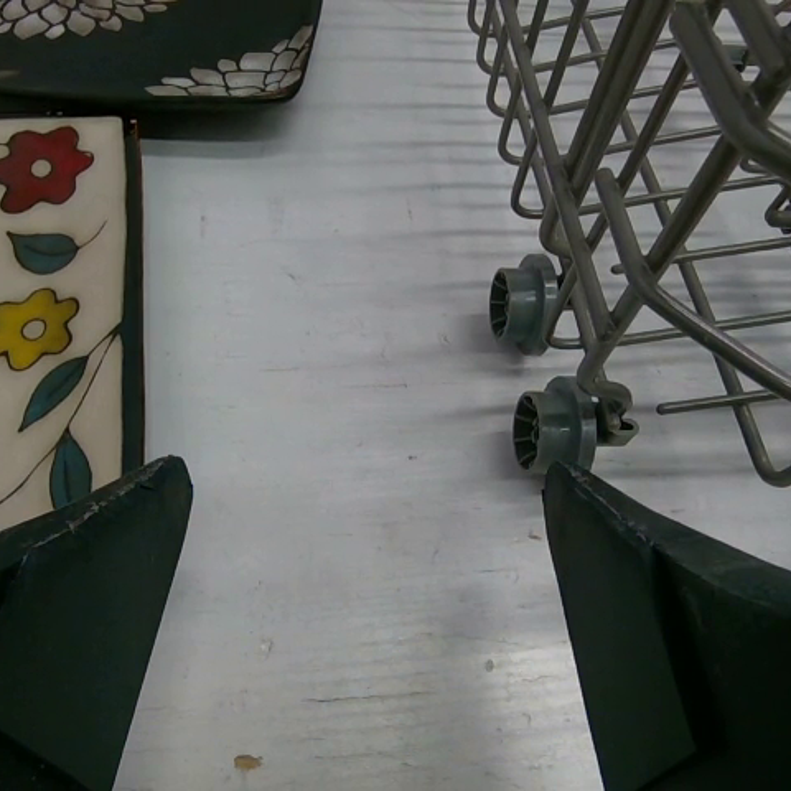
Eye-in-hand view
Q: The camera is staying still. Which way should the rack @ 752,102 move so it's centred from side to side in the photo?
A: left
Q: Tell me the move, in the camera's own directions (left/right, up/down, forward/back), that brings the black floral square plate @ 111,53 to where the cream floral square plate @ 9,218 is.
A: left 1.3 cm, down 9.7 cm, back 6.2 cm
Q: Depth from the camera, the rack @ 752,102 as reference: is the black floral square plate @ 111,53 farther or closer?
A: farther
